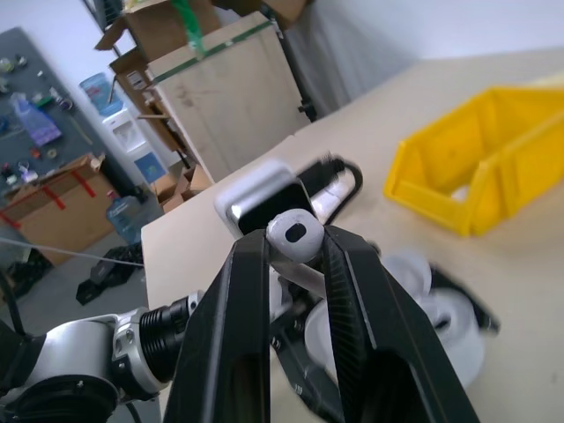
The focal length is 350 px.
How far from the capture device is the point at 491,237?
32.0 centimetres

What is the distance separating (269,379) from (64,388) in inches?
9.25

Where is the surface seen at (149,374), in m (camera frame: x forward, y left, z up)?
(0.254, 0.094, -0.119)

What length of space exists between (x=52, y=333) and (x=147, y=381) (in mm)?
85

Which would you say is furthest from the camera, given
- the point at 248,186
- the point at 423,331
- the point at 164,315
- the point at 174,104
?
the point at 174,104

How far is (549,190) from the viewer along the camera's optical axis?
0.337 metres

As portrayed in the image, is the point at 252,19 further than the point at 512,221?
Yes

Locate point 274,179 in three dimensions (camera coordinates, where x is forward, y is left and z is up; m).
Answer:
(0.193, 0.002, 0.018)

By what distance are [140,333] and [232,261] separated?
22.5cm

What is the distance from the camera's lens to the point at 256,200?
0.188 m

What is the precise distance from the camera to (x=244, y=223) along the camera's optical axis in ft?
0.618

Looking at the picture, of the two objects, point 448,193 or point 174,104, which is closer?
point 448,193

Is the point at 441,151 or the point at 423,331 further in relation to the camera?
the point at 441,151

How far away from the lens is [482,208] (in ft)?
1.055

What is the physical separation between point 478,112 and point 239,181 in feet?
1.180

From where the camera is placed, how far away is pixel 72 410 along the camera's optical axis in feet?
0.761

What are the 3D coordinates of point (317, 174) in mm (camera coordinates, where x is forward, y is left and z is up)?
(215, -24, 23)

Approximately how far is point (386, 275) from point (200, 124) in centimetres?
122.2

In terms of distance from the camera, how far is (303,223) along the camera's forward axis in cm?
10.0

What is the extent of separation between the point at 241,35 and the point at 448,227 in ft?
3.488

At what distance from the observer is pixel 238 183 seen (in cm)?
19.8

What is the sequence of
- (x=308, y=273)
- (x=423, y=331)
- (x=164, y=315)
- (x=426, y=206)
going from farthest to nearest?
(x=426, y=206) > (x=164, y=315) > (x=308, y=273) > (x=423, y=331)

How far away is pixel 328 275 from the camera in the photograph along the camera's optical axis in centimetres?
8.9
